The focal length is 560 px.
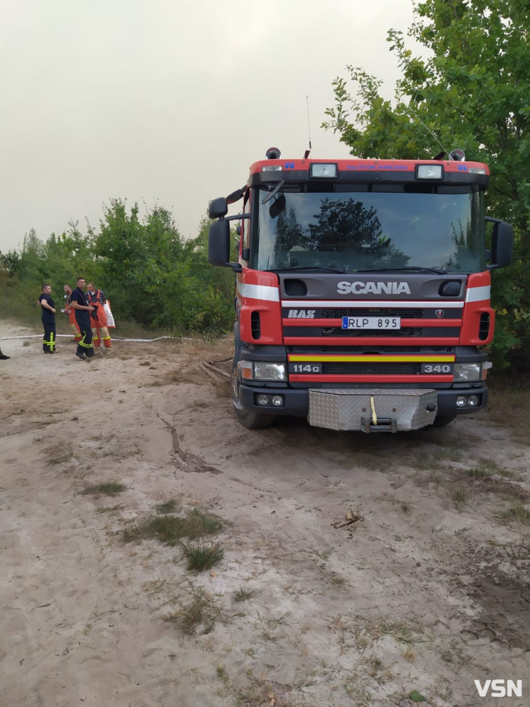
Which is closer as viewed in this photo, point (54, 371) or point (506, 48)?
point (506, 48)

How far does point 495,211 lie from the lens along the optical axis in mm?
8078

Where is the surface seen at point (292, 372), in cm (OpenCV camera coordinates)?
(25, 17, 516)

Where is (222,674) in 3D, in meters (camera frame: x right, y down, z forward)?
(-0.20, 1.50, 2.60)

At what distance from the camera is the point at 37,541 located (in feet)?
13.0

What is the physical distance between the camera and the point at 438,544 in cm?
385

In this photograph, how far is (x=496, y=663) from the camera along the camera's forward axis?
267 centimetres

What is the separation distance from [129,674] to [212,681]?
402 mm

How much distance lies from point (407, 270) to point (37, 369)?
876 centimetres

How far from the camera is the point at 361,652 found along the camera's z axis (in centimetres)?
273

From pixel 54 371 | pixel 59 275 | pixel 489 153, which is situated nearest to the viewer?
pixel 489 153

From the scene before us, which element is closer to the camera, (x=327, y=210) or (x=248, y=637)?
(x=248, y=637)

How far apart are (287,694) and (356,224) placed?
3.97m

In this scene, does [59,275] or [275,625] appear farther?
[59,275]

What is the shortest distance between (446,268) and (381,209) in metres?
0.84

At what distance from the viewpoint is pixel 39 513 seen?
4.45 metres

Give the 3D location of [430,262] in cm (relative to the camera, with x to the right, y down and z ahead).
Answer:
(156, -85, 523)

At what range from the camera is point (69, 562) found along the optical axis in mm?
3637

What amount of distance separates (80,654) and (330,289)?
3.40 meters

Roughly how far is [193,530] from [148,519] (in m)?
0.43

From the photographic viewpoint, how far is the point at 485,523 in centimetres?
416

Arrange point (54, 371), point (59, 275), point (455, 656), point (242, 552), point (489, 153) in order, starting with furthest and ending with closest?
point (59, 275) > point (54, 371) > point (489, 153) > point (242, 552) > point (455, 656)

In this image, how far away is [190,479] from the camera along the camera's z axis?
5156 millimetres
